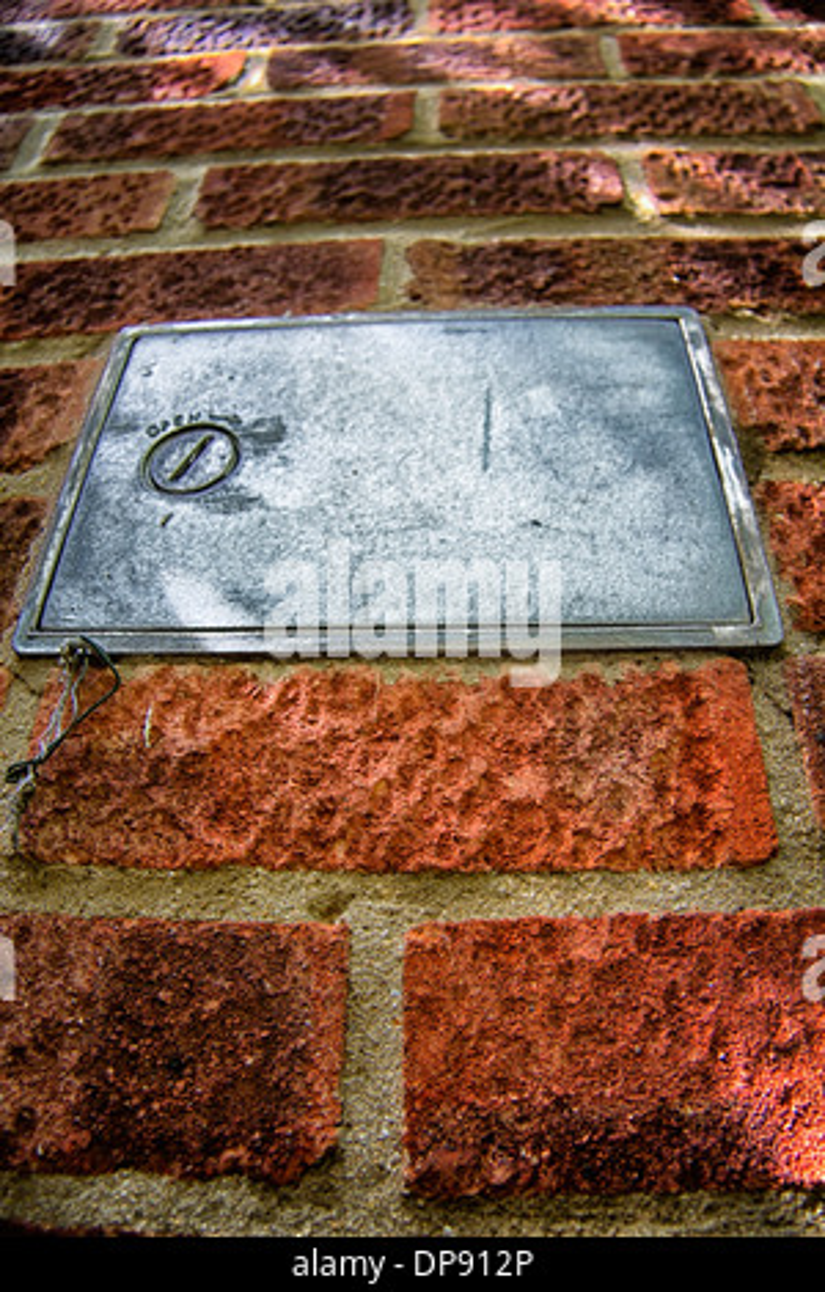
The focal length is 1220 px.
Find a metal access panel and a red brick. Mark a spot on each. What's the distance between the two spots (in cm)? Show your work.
Metal access panel: pixel (405, 479), depth ≈ 41.5 cm
Red brick: pixel (411, 776), depth ≈ 36.9 cm
Gap in the image plane ≈ 9.6 cm
Depth gap = 41.5 - 36.9 = 4.6 cm
Distance = sqrt(gap in the image plane^2 + depth gap^2) = sqrt(9.6^2 + 4.6^2) = 10.6 cm
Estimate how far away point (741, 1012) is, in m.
0.338
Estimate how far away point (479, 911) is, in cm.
35.4
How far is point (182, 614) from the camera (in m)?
0.394
